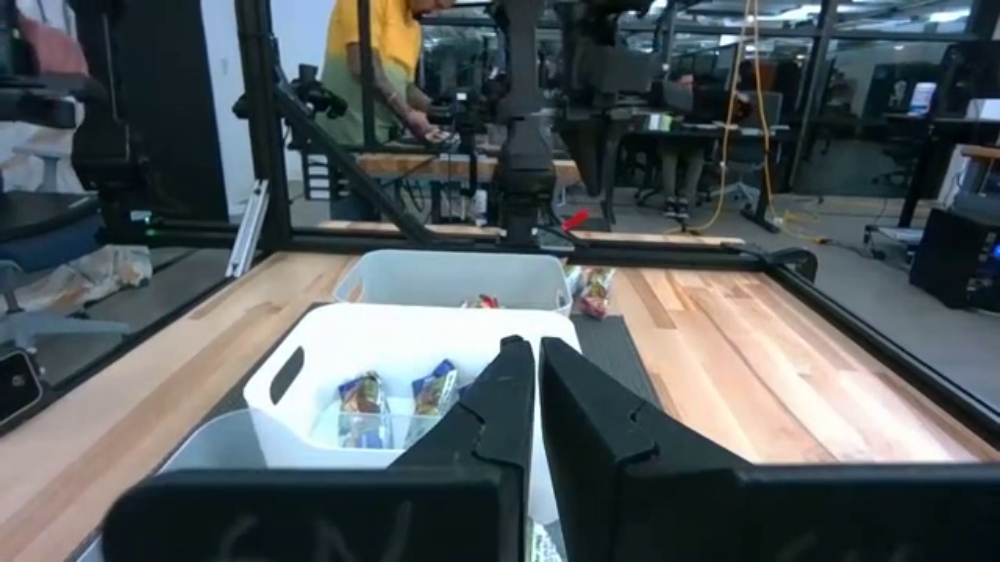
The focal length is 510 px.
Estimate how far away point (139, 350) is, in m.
0.472
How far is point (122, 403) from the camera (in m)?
0.394
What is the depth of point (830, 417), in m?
0.409
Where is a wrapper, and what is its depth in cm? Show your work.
Location: (366, 426)
Edges: (341, 409), (388, 409)
Span in pixels = 388 − 341 = 47 px
Physical span ≈ 3.4 cm
Distance = focal length × physical span / span in pixels = 510 × 3.4 / 47 = 36.9 cm
